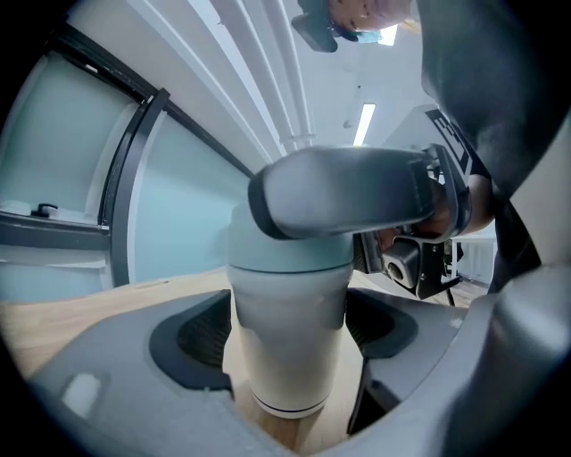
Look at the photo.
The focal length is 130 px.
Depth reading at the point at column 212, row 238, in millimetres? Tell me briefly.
Depth: 1137 mm.
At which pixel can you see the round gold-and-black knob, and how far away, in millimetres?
I don't see the round gold-and-black knob anywhere in the frame.
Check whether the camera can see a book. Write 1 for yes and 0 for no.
0
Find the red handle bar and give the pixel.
I don't see any red handle bar in this image.
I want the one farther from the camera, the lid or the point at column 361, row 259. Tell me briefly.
The point at column 361, row 259, it's more distant.
